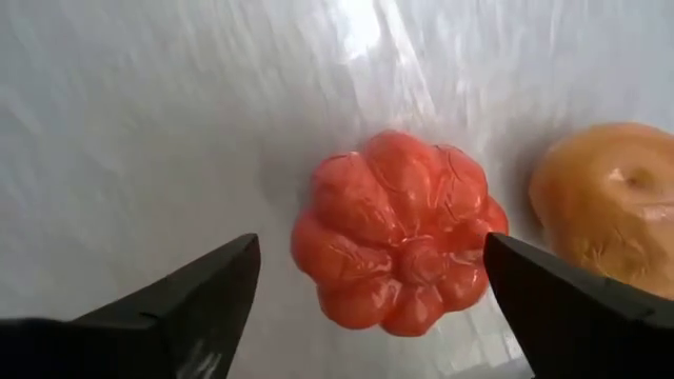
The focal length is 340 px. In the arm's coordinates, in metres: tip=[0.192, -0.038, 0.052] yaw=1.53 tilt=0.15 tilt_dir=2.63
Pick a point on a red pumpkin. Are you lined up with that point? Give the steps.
Red pumpkin: pixel (395, 232)
Going straight down, the gripper lands at: (367, 238)
Error right in the picture ≈ 0.009 m
Error up in the picture ≈ 0.001 m
Picture right, in the arm's axes = (cos(yaw), sin(yaw)) = (cos(1.53), sin(1.53)) = (0.041, 0.999)
Picture up, in the arm's axes = (-sin(yaw), cos(yaw)) = (-0.999, 0.041)
Move = error right × picture right + error up × picture up = 0.009 × (0.041, 0.999) + 0.001 × (-0.999, 0.041) = (-0.001, 0.009) m
Target = tip + move = (0.192, -0.038) + (-0.001, 0.009) = (0.191, -0.029) m
Length of the move = √((-0.001)² + 0.009²) = 0.009 m
Lined up (within 0.02 m)? 0.009 < 0.02, so yes
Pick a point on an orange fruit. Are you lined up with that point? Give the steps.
Orange fruit: pixel (611, 205)
Going straight down, the gripper lands at: (367, 238)
Error right in the picture ≈ 0.097 m
Error up in the picture ≈ 0.007 m
Picture right, in the arm's axes = (cos(yaw), sin(yaw)) = (cos(1.53), sin(1.53)) = (0.041, 0.999)
Picture up, in the arm's axes = (-sin(yaw), cos(yaw)) = (-0.999, 0.041)
Move = error right × picture right + error up × picture up = 0.097 × (0.041, 0.999) + 0.007 × (-0.999, 0.041) = (-0.003, 0.097) m
Target = tip + move = (0.192, -0.038) + (-0.003, 0.097) = (0.189, 0.059) m
Length of the move = √((-0.003)² + 0.097²) = 0.097 m
Lined up (within 0.02 m)? 0.097 ≥ 0.02, so no
